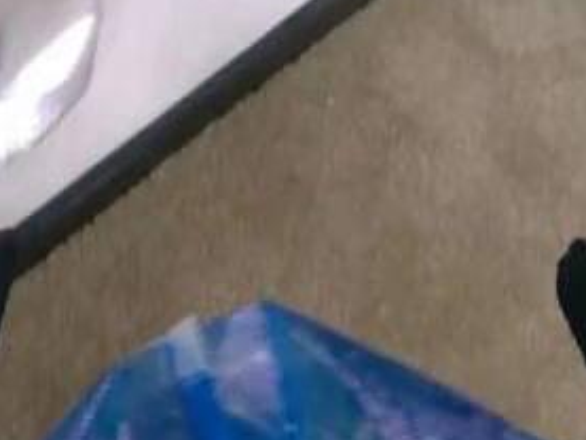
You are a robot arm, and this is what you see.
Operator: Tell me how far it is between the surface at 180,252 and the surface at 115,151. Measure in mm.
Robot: 83 millimeters
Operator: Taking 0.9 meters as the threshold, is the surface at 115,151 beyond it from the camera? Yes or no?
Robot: no
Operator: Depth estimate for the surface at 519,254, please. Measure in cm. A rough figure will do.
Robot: 63 centimeters
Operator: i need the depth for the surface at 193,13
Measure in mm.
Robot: 451 millimeters
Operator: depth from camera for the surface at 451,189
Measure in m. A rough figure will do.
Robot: 0.64 meters
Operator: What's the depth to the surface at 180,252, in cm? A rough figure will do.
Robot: 54 centimeters
